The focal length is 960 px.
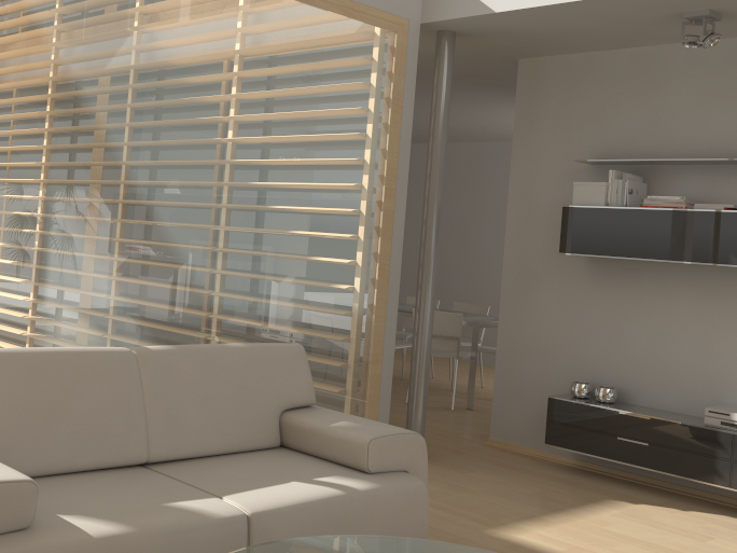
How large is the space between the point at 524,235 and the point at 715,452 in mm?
1972

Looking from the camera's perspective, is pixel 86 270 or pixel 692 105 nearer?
pixel 86 270

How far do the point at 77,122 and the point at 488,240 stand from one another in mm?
7774

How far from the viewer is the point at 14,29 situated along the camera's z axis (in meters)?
4.03

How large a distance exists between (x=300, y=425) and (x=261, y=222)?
1.44 metres

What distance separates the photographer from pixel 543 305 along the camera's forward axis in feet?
21.1

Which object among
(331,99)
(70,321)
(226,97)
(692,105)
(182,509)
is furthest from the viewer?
(692,105)

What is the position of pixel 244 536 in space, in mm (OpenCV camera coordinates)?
(-400, 833, 3124)

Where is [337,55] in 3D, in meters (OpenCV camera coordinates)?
(-0.17, -1.25, 5.36)

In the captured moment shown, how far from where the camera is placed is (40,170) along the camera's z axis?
4.17 metres

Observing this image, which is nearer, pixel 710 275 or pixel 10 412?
pixel 10 412

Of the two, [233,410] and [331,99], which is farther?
[331,99]

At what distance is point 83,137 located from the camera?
4.30 m

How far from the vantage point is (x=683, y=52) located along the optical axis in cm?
578

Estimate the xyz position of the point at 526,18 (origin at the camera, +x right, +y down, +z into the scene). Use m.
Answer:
(0.92, -1.50, 5.51)

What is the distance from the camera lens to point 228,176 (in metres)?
4.89

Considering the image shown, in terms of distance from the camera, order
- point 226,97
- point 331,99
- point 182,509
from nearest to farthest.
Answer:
point 182,509, point 226,97, point 331,99

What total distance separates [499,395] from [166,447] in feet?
11.4

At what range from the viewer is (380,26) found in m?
5.58

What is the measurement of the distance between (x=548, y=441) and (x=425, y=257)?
1.39 meters

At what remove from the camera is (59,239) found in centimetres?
426

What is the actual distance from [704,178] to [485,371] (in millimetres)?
5565

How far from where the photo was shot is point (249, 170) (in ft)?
16.4
